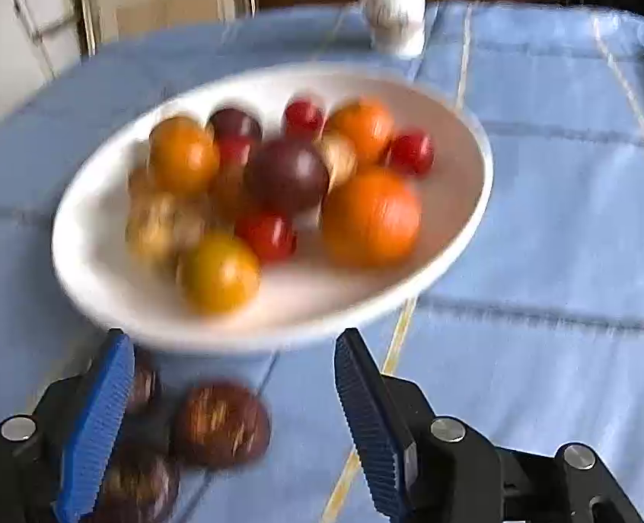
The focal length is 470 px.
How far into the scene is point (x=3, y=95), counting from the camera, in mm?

About 1164 millimeters.

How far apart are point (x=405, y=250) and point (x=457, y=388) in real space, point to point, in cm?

Around 6.6 centimeters, point to point.

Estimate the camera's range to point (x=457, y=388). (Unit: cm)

About 18.9 centimeters.

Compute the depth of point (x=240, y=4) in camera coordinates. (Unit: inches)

About 46.2 inches.

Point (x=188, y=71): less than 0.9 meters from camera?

yes

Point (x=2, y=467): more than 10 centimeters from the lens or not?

no

